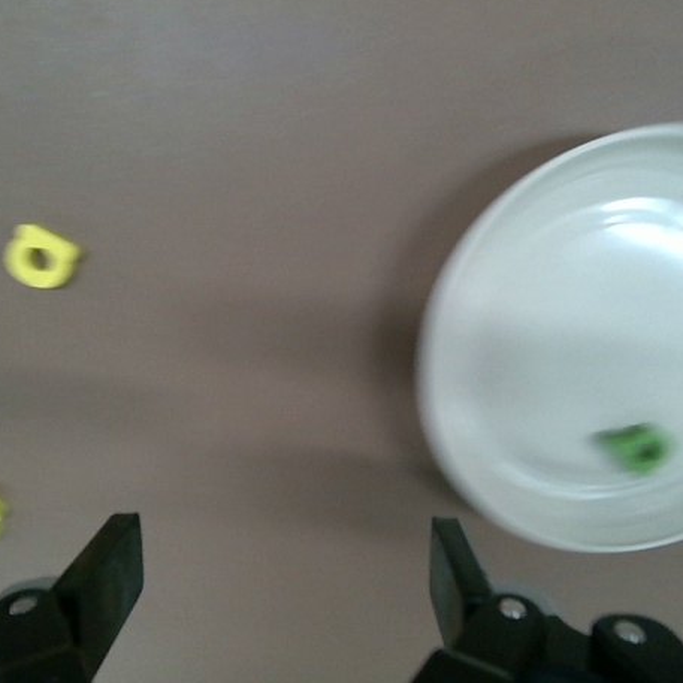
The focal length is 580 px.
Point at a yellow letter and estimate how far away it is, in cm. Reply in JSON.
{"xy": [41, 257], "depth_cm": 25.7}
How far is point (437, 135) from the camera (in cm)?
25.2
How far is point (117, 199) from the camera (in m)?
0.253
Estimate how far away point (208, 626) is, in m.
0.312
